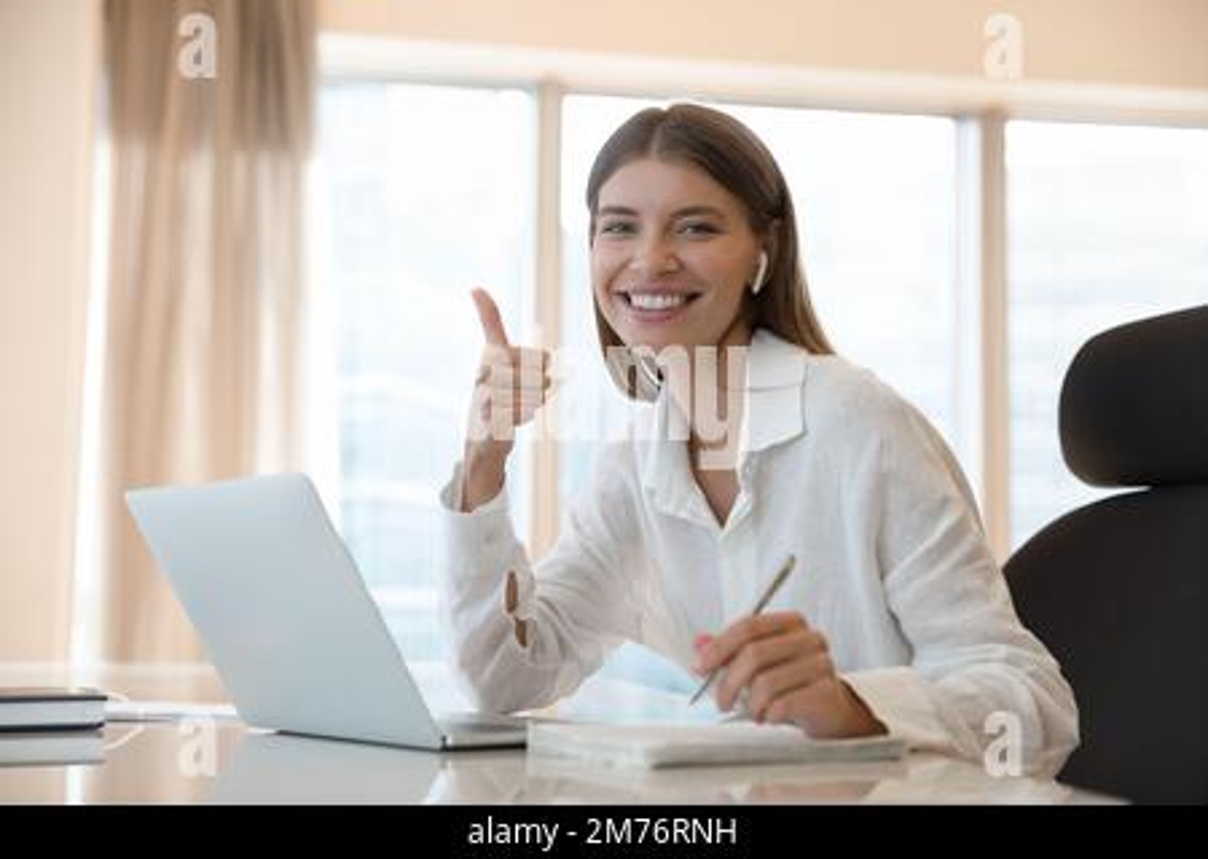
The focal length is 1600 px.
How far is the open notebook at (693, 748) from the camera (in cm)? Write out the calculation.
Edges: (526, 743), (906, 746)
Physical span ≈ 22.2 cm
Apparent span = √((906 − 526)² + (746 − 743)²) = 380 px
Depth = focal length × physical span ÷ apparent span = 1600 × 22.2 ÷ 380 = 93.5 cm
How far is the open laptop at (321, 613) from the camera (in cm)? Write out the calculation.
Edges: (126, 493), (524, 743)
Physical span ≈ 32.2 cm
Apparent span = √((524 − 126)² + (743 − 493)²) = 470 px
Depth = focal length × physical span ÷ apparent span = 1600 × 32.2 ÷ 470 = 109.6 cm
